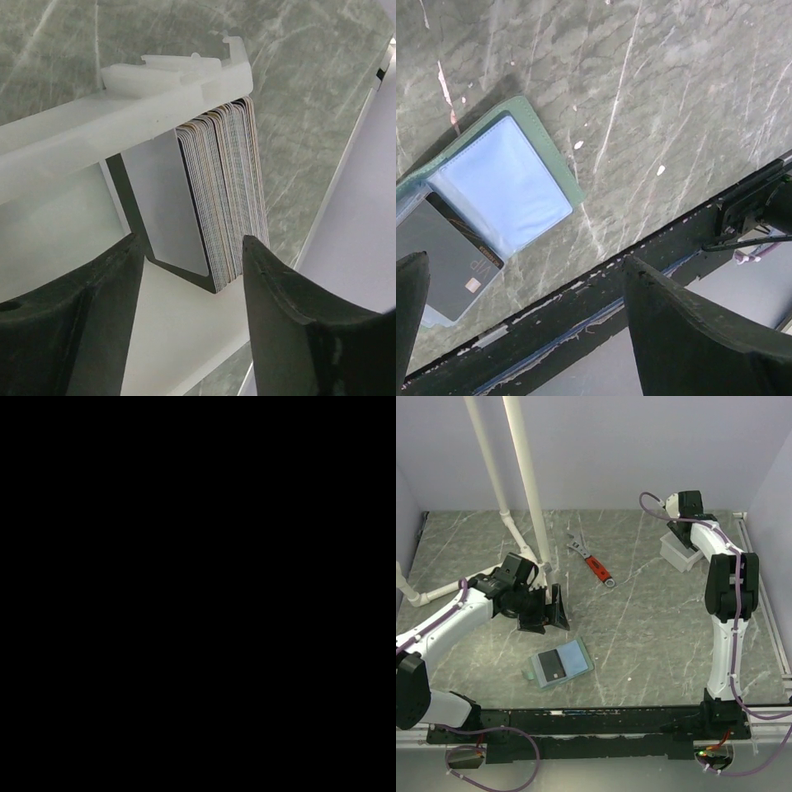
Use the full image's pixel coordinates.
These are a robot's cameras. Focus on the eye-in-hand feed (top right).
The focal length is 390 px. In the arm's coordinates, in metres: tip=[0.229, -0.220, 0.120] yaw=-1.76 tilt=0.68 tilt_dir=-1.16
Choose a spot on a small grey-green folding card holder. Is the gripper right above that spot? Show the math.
Small grey-green folding card holder: at (545, 152)
Where the gripper would land: (433, 173)
Error right in the image ≈ 0.072 m
Error up in the image ≈ 0.001 m
Image right, in the arm's axes = (cos(yaw), sin(yaw)) = (cos(-1.76), sin(-1.76)) = (-0.188, -0.982)
Image up, in the arm's axes = (-sin(yaw), cos(yaw)) = (0.982, -0.188)
Move = error right × image right + error up × image up = 0.072 × (-0.188, -0.982) + 0.001 × (0.982, -0.188) = (-0.013, -0.071) m
New position = tip + move = (0.229, -0.220) + (-0.013, -0.071) = (0.216, -0.291) m
Distance to move = √((-0.013)² + (-0.071)²) = 0.072 m
Lined up (within 0.02 m)? 0.072 ≥ 0.02, so no
